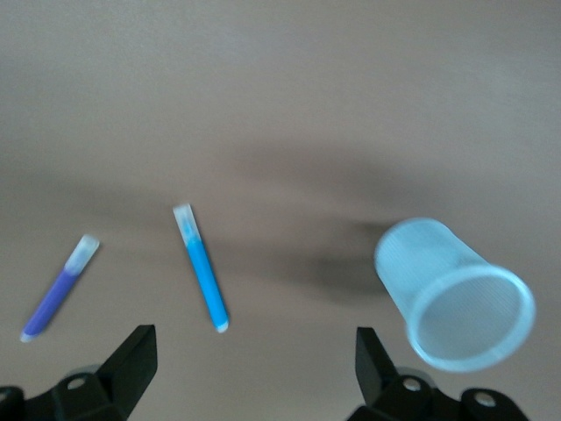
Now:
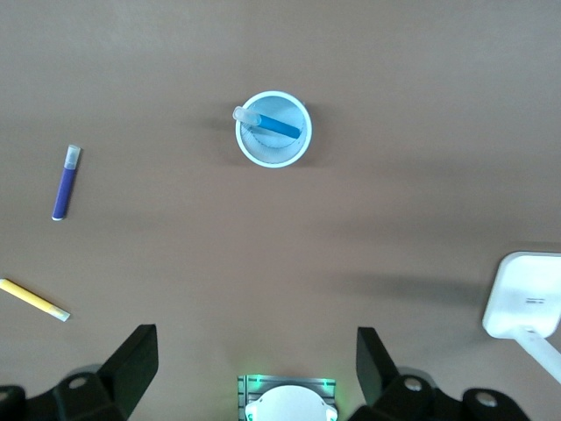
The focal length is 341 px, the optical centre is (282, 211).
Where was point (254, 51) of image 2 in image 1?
[421, 160]
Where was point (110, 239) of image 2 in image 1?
hidden
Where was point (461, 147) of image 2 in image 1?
out of view
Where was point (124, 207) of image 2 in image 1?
hidden
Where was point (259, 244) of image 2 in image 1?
[334, 401]
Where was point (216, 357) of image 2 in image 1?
out of view
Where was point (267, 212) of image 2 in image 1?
hidden
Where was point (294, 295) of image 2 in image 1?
out of view
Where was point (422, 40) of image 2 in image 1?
out of view
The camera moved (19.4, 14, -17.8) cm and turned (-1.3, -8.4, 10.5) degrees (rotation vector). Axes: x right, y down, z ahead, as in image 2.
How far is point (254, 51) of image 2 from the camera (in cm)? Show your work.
In image 1: (421, 160)
Lens distortion: small
Without the rotation = (421, 160) rotated by (1.3, 8.4, -10.5) degrees = (470, 117)
Parallax in x = 470 - 254 = 216 px
Pixels from centre = 470 - 282 = 188 px
Depth = (focal length × move right - pixels from centre × move ahead) / parallax = (341 × 19.4 - 188 × (-17.8)) / 216 = (6615.4 - (-3346.4)) / 216 = 9961.8 / 216 = 46.1 cm
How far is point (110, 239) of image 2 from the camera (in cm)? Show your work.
In image 1: hidden, so can't triangulate
Depth ≈ 56.9 cm
